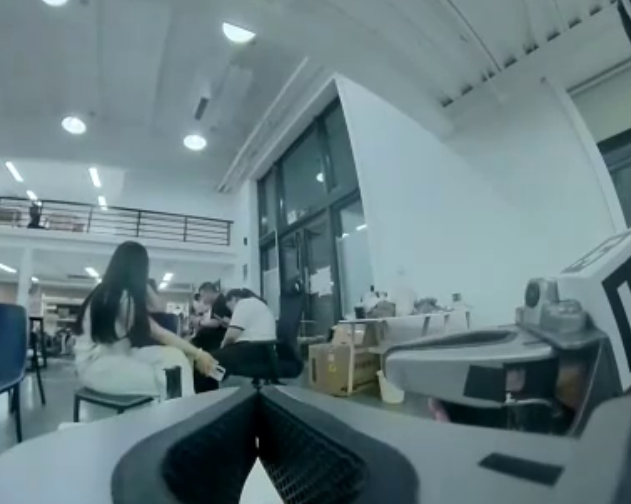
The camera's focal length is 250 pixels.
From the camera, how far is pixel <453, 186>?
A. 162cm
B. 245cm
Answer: B. 245cm
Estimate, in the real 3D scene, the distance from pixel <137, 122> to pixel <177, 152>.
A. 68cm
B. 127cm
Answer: B. 127cm
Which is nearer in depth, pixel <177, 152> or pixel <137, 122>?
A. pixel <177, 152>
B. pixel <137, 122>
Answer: B. pixel <137, 122>
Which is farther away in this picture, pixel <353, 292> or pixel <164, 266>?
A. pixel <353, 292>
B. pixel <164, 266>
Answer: B. pixel <164, 266>
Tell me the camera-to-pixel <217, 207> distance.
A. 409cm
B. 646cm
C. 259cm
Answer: B. 646cm
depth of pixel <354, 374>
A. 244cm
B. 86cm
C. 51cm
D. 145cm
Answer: A. 244cm
